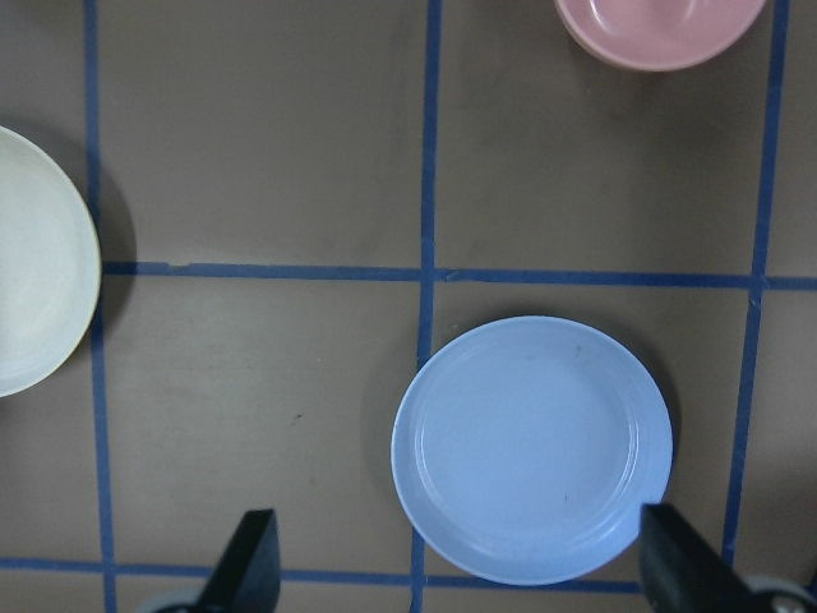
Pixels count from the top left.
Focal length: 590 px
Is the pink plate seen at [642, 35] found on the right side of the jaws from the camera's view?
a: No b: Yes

b

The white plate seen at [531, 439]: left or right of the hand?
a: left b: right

b

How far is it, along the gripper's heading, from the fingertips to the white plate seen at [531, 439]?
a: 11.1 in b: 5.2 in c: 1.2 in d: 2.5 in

a

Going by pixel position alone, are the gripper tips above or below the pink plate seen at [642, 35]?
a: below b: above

a

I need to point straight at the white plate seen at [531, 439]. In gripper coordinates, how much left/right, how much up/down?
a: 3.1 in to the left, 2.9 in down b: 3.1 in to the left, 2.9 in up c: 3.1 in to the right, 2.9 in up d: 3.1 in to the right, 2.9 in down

d

